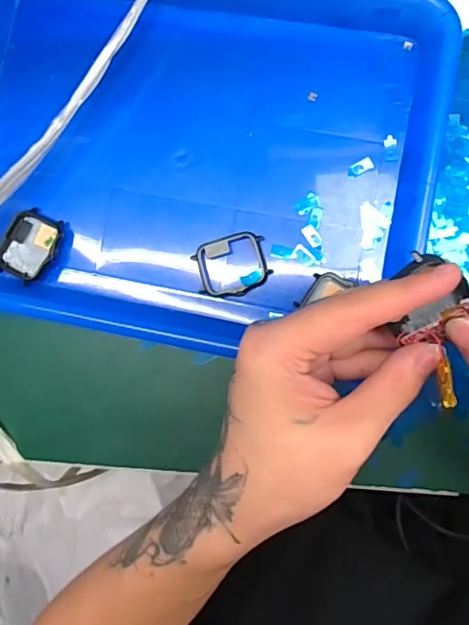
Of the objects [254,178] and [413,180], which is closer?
[413,180]

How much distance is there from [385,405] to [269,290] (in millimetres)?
137

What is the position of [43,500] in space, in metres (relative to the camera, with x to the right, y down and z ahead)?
(-0.345, 0.334, 0.934)

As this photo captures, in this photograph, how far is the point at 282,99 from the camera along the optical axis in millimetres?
312

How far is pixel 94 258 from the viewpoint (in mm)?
339

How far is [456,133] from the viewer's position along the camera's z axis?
0.989 ft

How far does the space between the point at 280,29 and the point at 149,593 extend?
13.35 inches

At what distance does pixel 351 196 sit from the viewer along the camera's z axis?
0.312m

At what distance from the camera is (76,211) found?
337mm

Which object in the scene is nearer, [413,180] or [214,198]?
[413,180]

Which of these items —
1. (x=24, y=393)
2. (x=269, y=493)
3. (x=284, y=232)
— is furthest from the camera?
(x=24, y=393)

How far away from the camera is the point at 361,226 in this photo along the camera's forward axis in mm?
311

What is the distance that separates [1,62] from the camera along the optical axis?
1.105 feet

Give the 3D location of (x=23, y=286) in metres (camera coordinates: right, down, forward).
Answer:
(-0.144, -0.019, 0.336)

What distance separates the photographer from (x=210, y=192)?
1.057ft

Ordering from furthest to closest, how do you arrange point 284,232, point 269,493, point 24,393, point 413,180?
1. point 24,393
2. point 284,232
3. point 413,180
4. point 269,493

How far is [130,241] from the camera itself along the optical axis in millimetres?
332

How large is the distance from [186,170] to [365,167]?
12.2cm

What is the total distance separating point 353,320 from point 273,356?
0.035 meters

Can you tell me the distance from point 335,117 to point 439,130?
6.8 centimetres

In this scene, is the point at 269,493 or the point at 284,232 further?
the point at 284,232

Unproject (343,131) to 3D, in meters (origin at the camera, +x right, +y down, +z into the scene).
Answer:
(0.074, -0.123, 0.309)

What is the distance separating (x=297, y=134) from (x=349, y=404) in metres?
0.191
